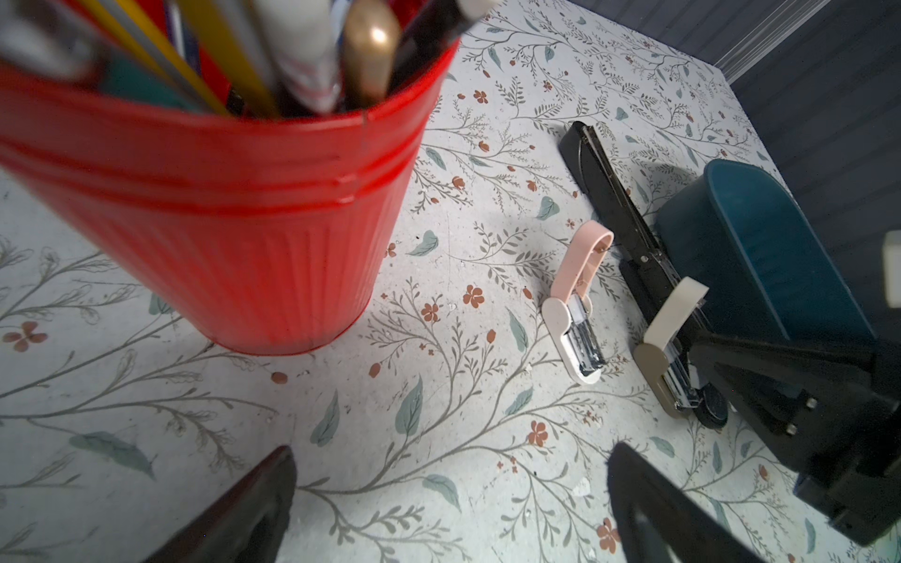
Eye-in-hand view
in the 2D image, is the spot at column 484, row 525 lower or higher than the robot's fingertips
lower
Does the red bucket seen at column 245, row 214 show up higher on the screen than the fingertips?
yes
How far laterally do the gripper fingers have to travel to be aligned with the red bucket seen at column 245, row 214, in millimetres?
left 37
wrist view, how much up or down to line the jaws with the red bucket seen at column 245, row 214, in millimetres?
up 72
